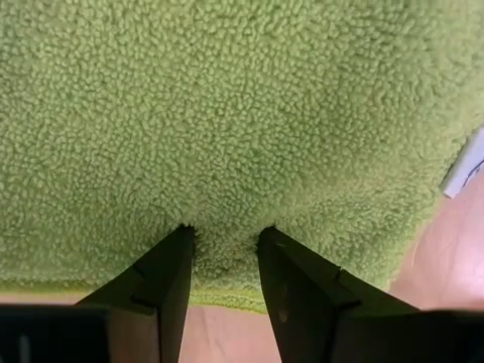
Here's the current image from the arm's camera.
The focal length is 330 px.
Input: gripper axis vs the white tag seen at (470, 160): inside 4.7 cm?
Output: no
